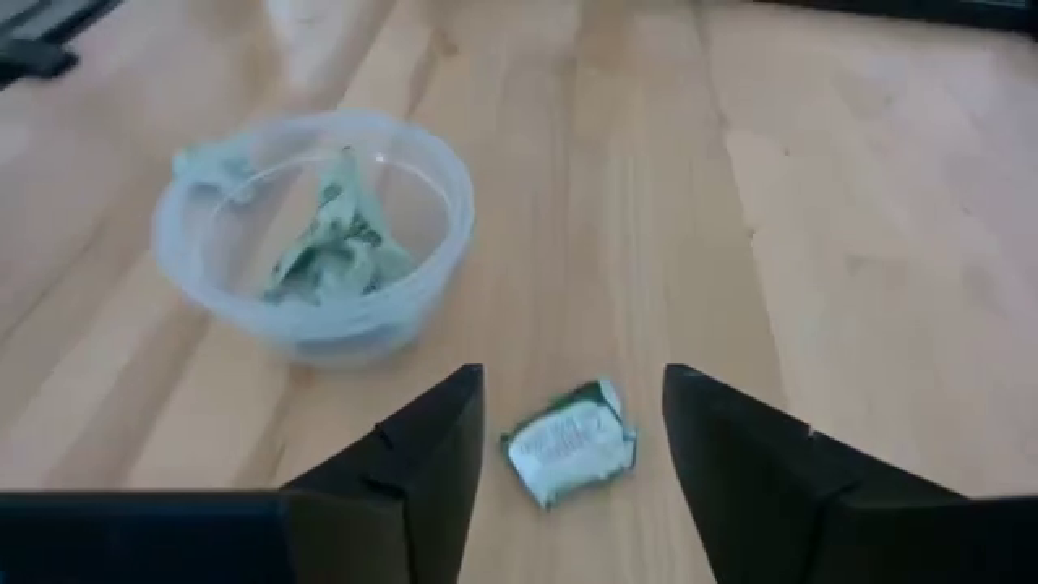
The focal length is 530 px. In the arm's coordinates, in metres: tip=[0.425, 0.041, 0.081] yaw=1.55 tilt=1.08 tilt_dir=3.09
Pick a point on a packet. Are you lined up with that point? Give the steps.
Packet: pixel (566, 443)
Where the gripper would land if lowered vertically: (537, 518)
Error right in the picture ~ 0.010 m
Error up in the picture ~ 0.024 m
Picture right, in the arm's axes = (cos(yaw), sin(yaw)) = (cos(1.55), sin(1.55)) = (0.021, 1.000)
Picture up, in the arm's axes = (-sin(yaw), cos(yaw)) = (-1.000, 0.021)
Move = error right * picture right + error up * picture up = 0.010 * (0.021, 1.000) + 0.024 * (-1.000, 0.021) = (-0.024, 0.011) m
New position = tip + move = (0.425, 0.041) + (-0.024, 0.011) = (0.401, 0.052) m
Length of the move = sqrt((-0.024)**2 + 0.011**2) = 0.026 m
Lined up (within 0.02 m)? 0.026 >= 0.02, so no
